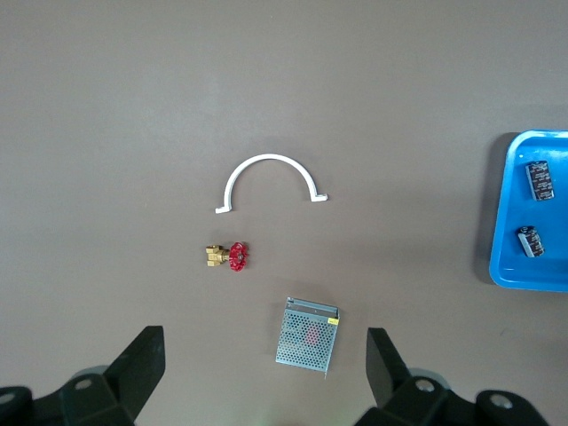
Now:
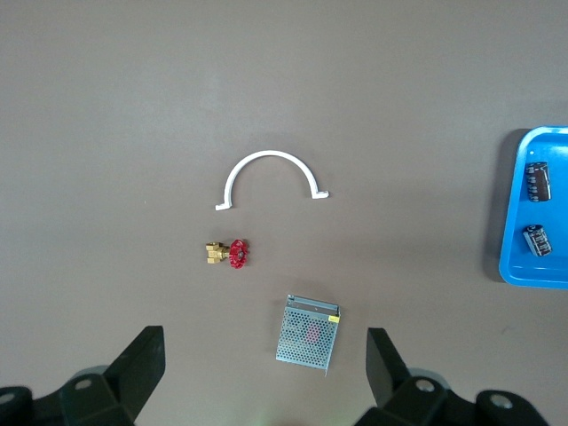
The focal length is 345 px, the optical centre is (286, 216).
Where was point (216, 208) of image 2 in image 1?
[215, 211]
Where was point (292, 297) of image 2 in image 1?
[291, 300]
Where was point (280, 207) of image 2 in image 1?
[280, 210]
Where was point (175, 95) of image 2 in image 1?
[175, 99]
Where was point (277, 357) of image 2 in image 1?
[277, 359]
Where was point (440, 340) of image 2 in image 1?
[439, 342]
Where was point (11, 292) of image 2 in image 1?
[11, 295]
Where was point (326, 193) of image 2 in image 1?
[325, 196]
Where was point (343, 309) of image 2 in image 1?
[342, 311]
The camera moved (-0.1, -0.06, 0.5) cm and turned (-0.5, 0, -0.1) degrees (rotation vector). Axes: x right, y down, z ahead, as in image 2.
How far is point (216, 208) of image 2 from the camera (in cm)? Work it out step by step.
Match in image 1: (215, 211)
Lens distortion: small
With the camera's turn undone = (215, 211) rotated by (0.5, 0, 0.1) degrees = (215, 208)
Parallax in x = 215 − 216 = -1 px, too small to triangulate
Estimated depth ≈ 60.8 cm
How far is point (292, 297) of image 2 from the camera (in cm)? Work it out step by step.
Match in image 1: (291, 300)
Lens distortion: small
With the camera's turn undone = (291, 300) rotated by (0.5, 0, 0.1) degrees = (291, 297)
Parallax in x = 291 − 292 = -1 px, too small to triangulate
Estimated depth ≈ 64.7 cm
